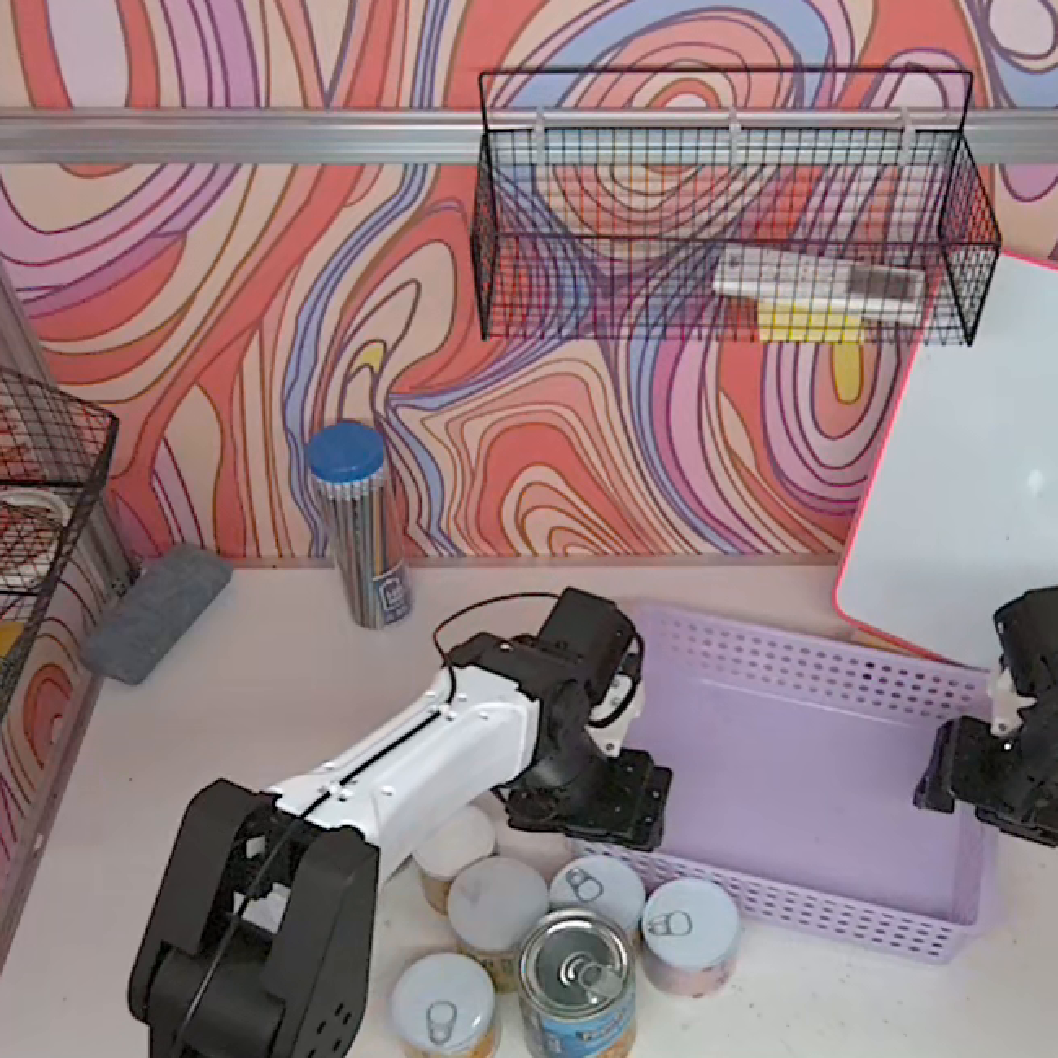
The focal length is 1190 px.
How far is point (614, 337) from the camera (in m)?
1.07
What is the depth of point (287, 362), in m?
1.09
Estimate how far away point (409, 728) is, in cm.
62.8
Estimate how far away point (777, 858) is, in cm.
93.6
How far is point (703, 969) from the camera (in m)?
0.89
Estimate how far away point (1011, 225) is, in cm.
98.9
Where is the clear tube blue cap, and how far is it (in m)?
(345, 454), 1.167 m
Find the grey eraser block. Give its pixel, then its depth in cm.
(148, 620), 115.0 cm
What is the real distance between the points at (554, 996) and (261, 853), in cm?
30.8
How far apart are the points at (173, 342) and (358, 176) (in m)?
0.24
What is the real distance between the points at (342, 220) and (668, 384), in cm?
31.9
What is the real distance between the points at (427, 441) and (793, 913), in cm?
57.1
